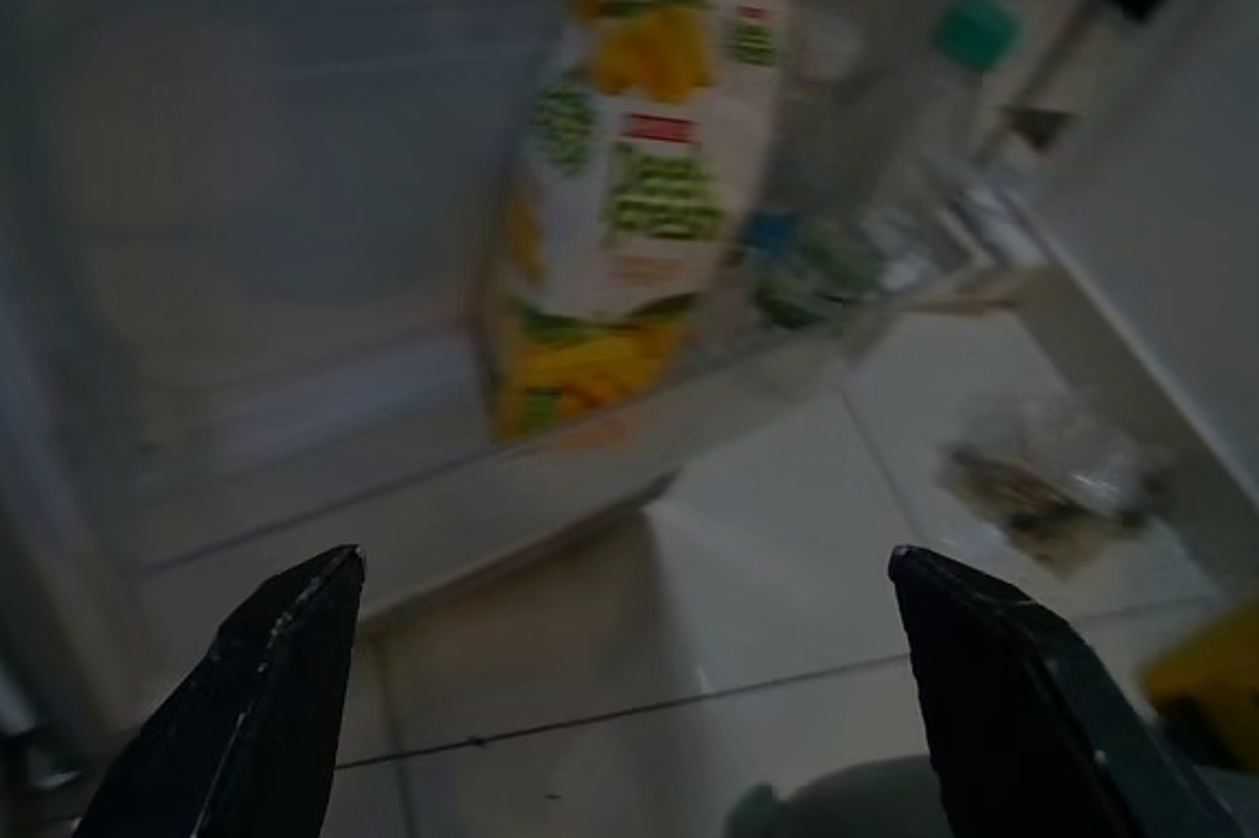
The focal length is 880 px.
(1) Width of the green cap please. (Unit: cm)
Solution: 3.0
